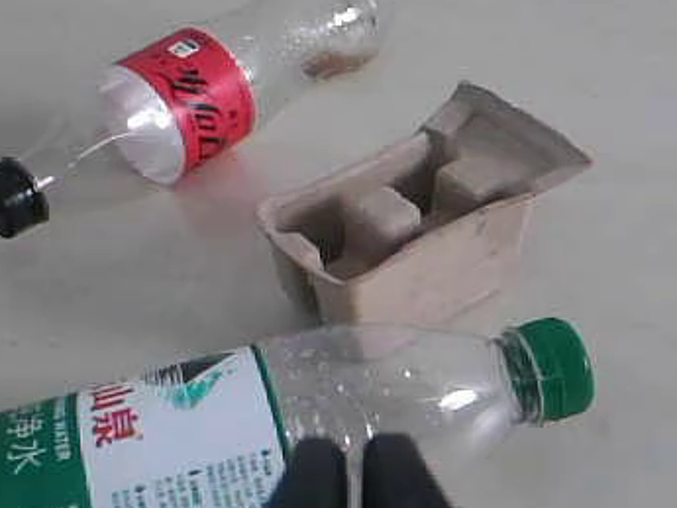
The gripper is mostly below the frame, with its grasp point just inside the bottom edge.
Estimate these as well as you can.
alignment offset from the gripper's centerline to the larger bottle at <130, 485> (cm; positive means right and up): (-6, -8)
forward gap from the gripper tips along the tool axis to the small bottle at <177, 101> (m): 0.33
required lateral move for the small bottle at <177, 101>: left
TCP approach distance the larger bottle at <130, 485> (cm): 12
